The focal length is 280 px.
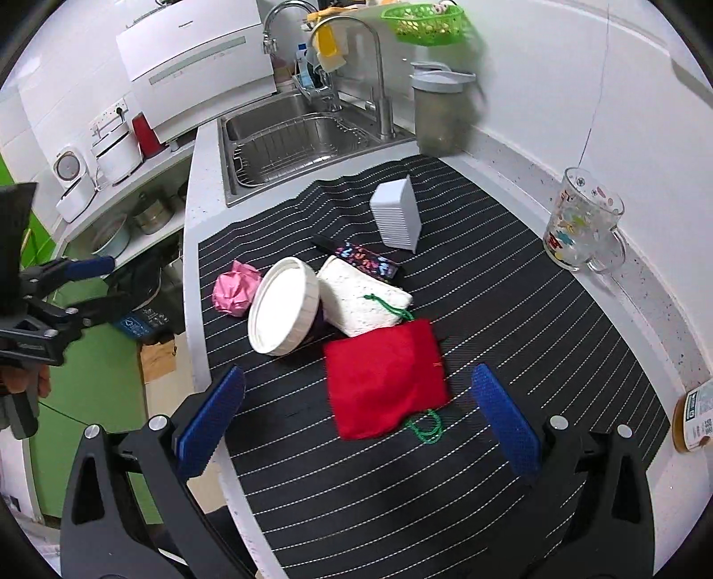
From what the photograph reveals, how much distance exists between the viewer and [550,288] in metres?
0.266

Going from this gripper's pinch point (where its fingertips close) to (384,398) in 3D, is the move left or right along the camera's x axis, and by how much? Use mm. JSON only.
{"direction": "right", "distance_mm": 22}

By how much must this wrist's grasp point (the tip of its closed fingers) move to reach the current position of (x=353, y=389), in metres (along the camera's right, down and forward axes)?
(-0.004, 0.048, 0.091)

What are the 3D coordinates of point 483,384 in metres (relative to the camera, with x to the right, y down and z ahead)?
(0.050, 0.038, 0.095)

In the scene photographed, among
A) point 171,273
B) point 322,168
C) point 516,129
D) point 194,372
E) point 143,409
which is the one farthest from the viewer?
point 171,273

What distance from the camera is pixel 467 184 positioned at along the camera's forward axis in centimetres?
38.6

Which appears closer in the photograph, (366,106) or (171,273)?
(366,106)

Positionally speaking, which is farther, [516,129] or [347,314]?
[516,129]

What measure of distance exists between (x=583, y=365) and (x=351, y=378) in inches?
9.62

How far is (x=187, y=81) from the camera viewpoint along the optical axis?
644 mm

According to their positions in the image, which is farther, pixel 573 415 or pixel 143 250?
pixel 143 250

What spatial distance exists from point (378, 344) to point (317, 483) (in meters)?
0.136

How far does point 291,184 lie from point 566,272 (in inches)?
17.35

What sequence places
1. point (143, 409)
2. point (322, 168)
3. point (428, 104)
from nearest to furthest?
1. point (428, 104)
2. point (322, 168)
3. point (143, 409)

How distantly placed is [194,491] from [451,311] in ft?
4.198

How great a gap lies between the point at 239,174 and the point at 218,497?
46.57 inches

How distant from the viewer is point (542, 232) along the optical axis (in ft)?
1.038

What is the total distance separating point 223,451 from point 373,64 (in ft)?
2.764

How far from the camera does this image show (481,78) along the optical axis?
32.0 centimetres

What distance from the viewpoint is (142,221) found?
105.9 cm

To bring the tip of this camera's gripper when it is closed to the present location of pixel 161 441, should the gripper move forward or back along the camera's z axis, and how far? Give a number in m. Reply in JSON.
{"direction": "back", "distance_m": 0.074}

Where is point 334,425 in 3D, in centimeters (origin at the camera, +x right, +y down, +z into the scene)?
(-1.9, 11.9, 21.8)

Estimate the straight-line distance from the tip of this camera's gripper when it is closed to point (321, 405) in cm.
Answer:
12.6

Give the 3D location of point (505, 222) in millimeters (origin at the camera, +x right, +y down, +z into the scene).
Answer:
(205, -91, 332)

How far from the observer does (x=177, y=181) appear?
1.194 m

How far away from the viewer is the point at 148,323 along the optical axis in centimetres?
108.7

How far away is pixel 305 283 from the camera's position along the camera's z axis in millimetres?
226
